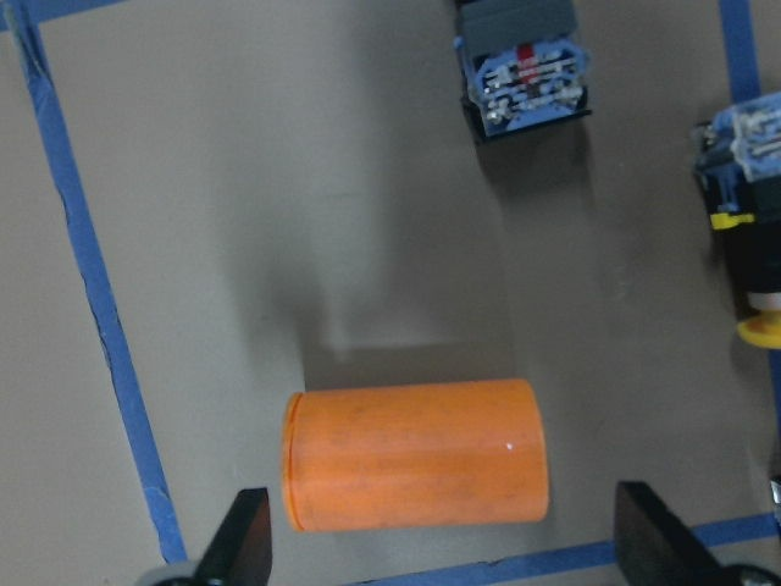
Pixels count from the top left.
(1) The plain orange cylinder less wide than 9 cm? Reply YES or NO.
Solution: YES.
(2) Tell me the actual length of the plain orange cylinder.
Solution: 8 cm.
